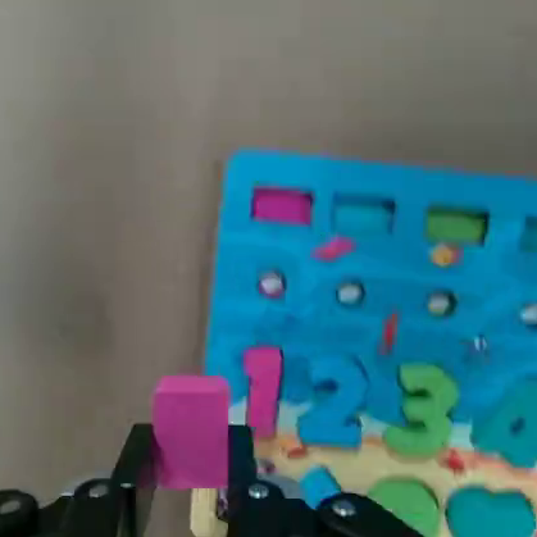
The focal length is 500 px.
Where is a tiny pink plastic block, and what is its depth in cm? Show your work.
Location: (190, 404)
Endpoints: (190, 376), (190, 487)
Size in the image = 487 - 376 = 111 px
Actual size ~ 3.4 cm
Depth = focal length * actual size / size in the image = 500 * 3.4 / 111 = 15.3 cm
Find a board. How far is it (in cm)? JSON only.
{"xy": [418, 333], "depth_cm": 20.8}
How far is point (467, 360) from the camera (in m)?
0.208
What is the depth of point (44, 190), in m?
0.214
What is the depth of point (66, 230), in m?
0.216
